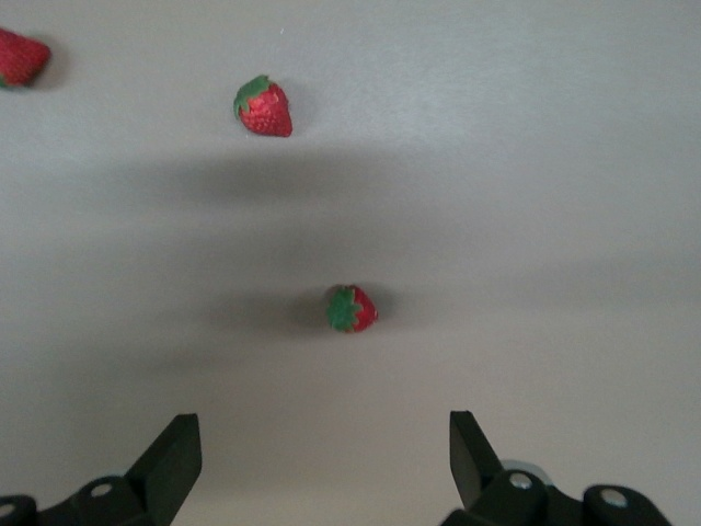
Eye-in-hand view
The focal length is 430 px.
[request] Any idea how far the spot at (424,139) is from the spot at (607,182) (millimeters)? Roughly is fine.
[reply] 124mm
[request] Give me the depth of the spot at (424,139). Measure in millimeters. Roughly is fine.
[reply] 268mm
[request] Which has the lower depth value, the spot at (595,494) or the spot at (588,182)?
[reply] the spot at (595,494)
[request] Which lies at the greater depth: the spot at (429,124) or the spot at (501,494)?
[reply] the spot at (429,124)
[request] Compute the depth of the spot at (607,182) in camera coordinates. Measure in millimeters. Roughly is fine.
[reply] 275mm
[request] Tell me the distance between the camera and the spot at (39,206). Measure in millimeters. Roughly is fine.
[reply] 280mm
